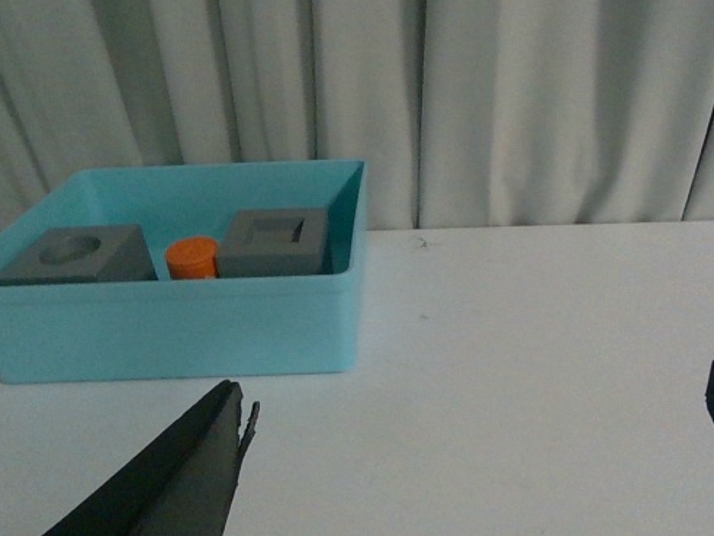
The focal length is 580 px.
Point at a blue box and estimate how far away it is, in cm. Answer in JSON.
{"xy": [235, 327], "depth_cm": 45.4}
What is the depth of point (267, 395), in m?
0.470
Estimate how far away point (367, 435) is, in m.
0.433
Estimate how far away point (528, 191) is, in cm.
68.5
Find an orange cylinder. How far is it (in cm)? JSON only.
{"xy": [190, 256], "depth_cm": 49.6}
